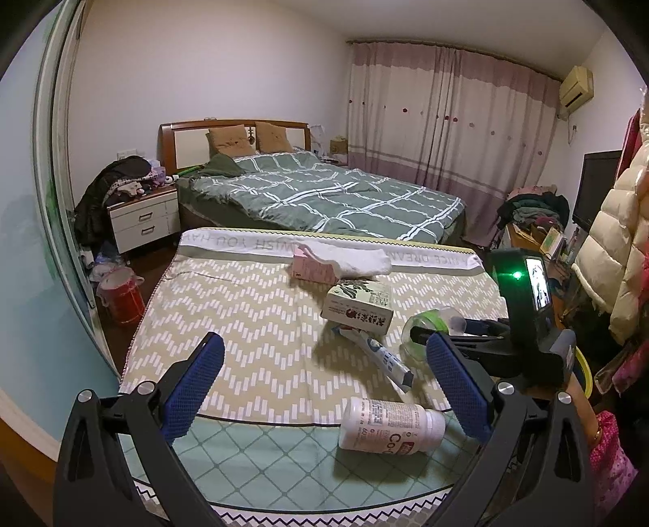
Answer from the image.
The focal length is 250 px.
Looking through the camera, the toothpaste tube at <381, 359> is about 0.23 m away.
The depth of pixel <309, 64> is 2.43 m.
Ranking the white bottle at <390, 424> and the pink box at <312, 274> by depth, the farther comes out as the pink box.
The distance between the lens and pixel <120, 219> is 1.31 m.
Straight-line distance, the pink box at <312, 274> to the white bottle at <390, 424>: 0.25 m.
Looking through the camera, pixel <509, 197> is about 1.97 m away.
